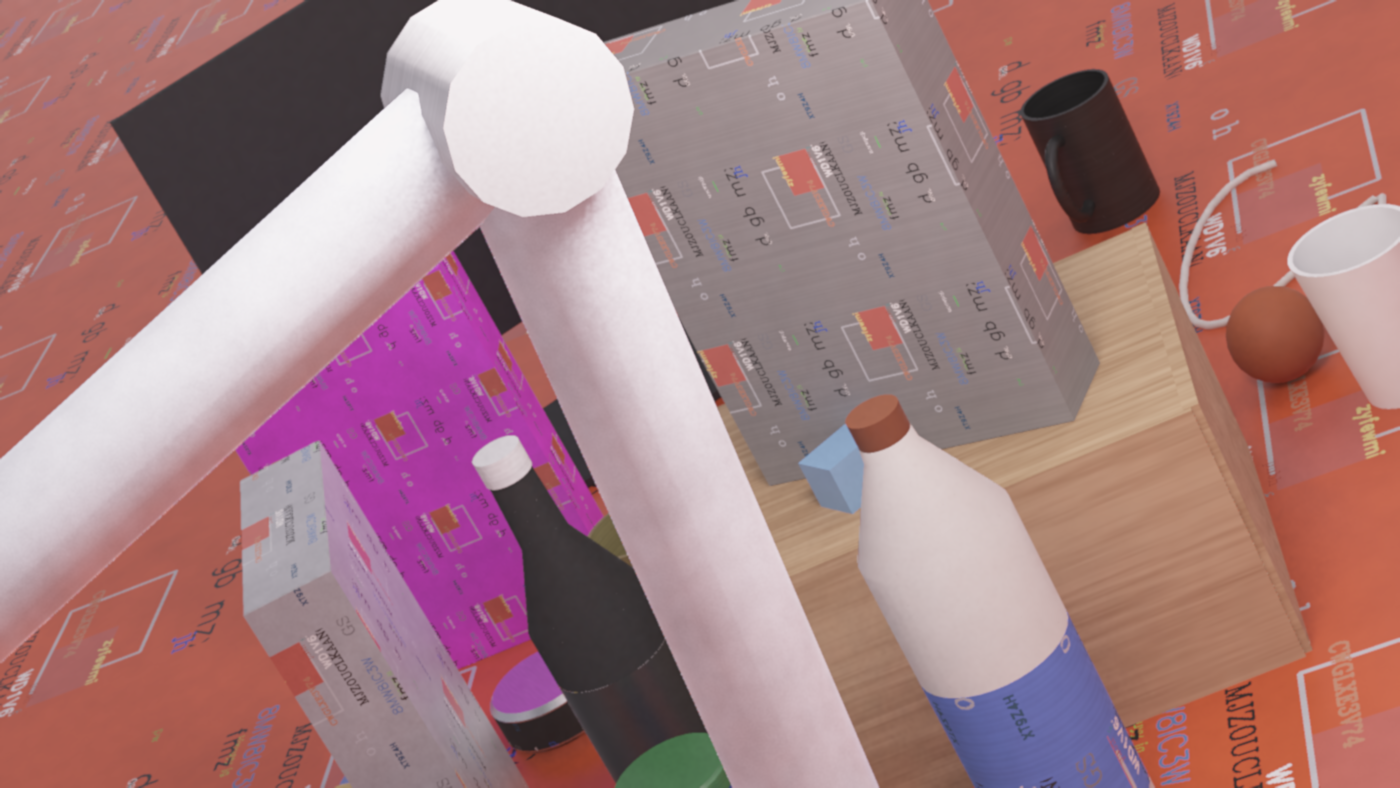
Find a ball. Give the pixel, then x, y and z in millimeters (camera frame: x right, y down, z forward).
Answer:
[1274,334], at (379, -39, 2062)

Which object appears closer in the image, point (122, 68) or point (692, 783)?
point (692, 783)

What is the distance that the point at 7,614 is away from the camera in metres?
1.323

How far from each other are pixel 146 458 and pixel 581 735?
85.1 centimetres

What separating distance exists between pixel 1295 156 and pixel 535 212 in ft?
3.915

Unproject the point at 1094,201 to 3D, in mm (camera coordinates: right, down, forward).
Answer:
(305, -149, 2417)

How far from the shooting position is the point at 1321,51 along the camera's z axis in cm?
253.1

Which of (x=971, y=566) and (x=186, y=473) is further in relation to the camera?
(x=971, y=566)

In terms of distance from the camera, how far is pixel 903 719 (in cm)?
184.1

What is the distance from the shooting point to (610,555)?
1.857 metres

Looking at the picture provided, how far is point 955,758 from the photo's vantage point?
6.078 ft

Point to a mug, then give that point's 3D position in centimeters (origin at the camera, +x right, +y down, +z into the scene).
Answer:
(1090,151), at (30.0, -18.6, 239.7)

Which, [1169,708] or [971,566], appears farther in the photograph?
[1169,708]

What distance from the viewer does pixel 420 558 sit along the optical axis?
2.260 metres

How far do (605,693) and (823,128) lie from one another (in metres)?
0.365

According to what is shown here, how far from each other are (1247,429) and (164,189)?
83.5 cm

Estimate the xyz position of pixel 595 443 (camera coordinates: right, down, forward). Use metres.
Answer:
(-0.047, 0.022, 1.391)

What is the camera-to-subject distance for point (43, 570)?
1321 mm

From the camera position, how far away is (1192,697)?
1.832 m
